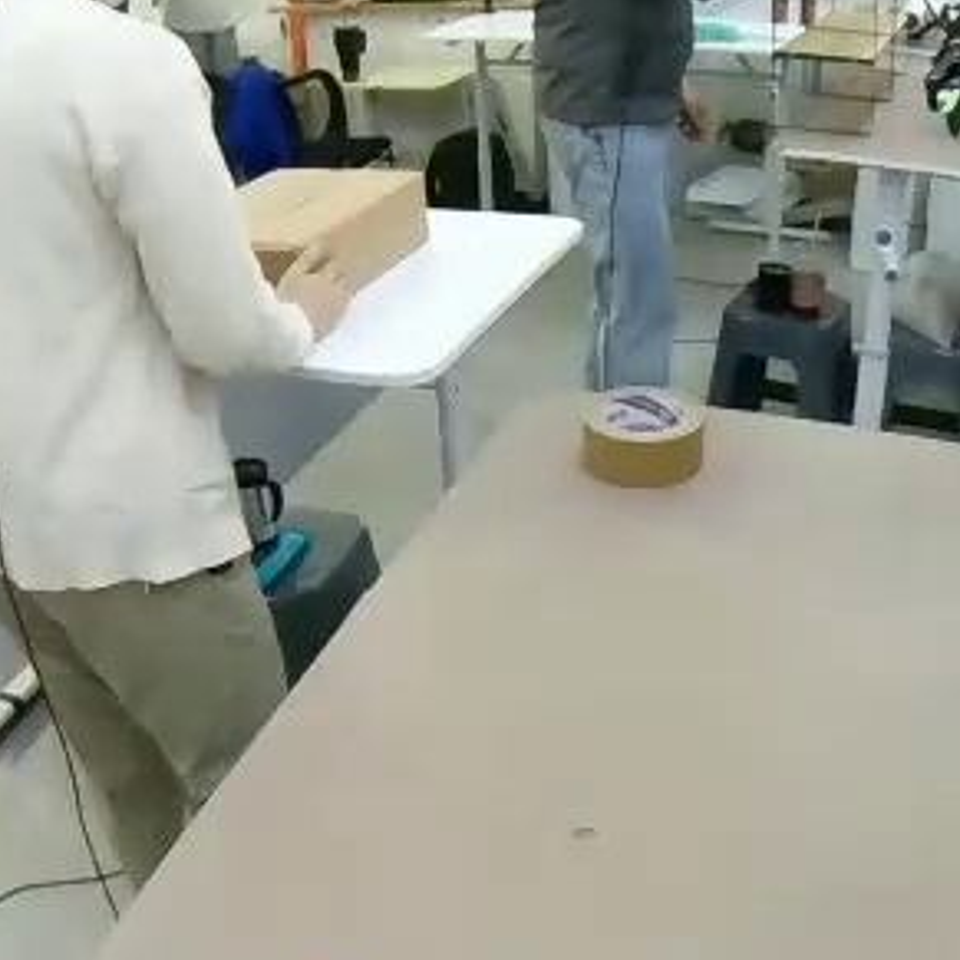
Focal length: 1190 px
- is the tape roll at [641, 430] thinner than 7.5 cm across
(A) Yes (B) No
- (B) No
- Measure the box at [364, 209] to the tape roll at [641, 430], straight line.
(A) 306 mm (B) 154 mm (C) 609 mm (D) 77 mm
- (C) 609 mm
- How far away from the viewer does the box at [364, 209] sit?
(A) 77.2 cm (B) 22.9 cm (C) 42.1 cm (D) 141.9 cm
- (D) 141.9 cm
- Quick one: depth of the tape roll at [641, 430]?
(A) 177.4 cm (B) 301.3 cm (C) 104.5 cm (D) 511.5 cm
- (C) 104.5 cm
